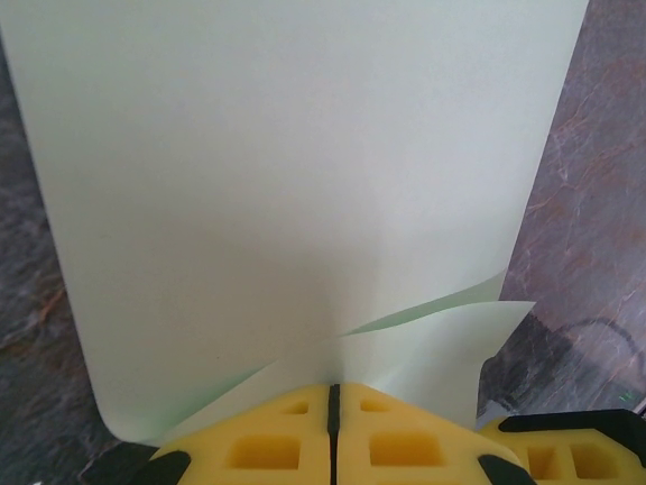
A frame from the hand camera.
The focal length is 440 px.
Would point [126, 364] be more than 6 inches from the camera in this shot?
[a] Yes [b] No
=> [b]
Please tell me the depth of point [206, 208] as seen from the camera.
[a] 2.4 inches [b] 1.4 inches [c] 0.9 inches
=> [a]
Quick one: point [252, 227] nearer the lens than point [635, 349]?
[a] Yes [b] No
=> [a]
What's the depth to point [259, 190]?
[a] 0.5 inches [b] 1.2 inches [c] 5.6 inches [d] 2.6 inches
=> [d]
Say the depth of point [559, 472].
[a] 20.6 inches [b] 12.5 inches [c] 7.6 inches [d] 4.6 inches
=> [d]
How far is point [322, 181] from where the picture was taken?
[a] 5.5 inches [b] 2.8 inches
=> [b]
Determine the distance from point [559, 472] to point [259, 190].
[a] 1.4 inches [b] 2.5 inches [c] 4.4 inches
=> [c]
